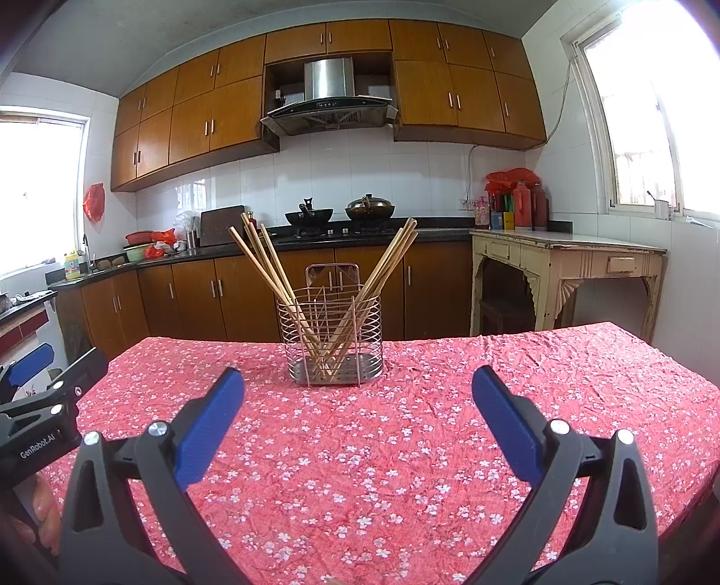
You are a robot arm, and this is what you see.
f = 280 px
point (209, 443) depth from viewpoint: 7.2 centimetres
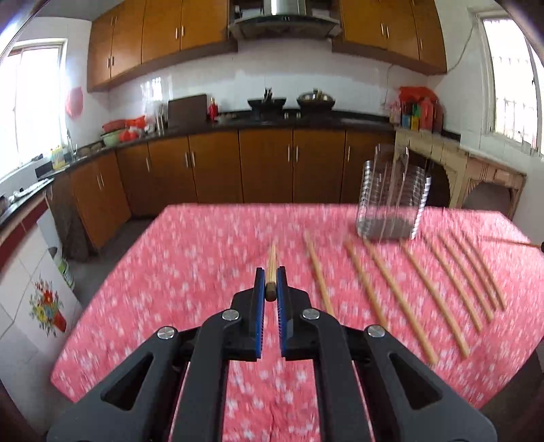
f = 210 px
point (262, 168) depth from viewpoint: 146.5 centimetres
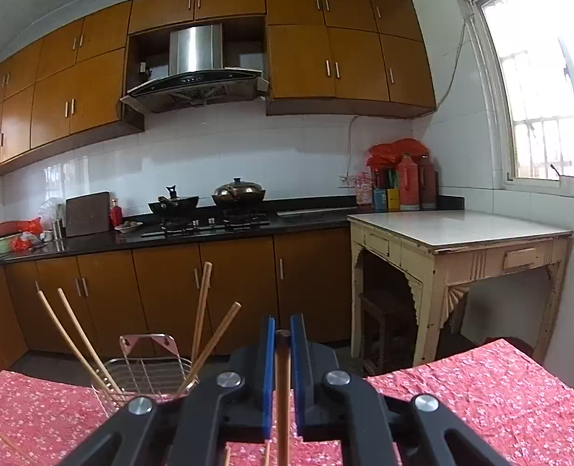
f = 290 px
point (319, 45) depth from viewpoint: 147.0 centimetres
